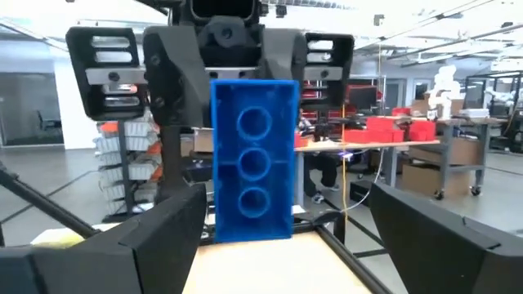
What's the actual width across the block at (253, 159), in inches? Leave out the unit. 1.3
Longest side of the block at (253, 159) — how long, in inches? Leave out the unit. 2.6
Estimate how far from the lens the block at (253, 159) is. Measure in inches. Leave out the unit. 4.3
